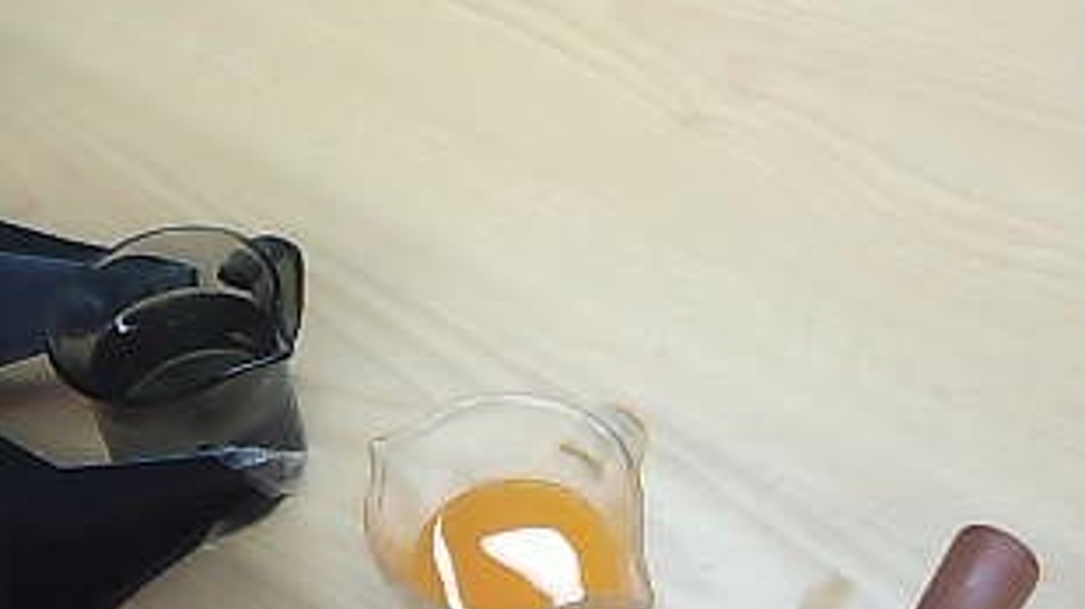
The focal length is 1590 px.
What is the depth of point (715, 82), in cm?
53.2
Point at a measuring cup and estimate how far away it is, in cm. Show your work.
Pixel: (505, 502)
Edges: (379, 570), (645, 570)
Size in the image = 645 − 379 = 266 px
Real size ≈ 6.0 cm
Distance = focal length × real size ÷ size in the image = 1590 × 6.0 ÷ 266 = 35.9 cm
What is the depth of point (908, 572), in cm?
38.9
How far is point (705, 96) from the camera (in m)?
0.526
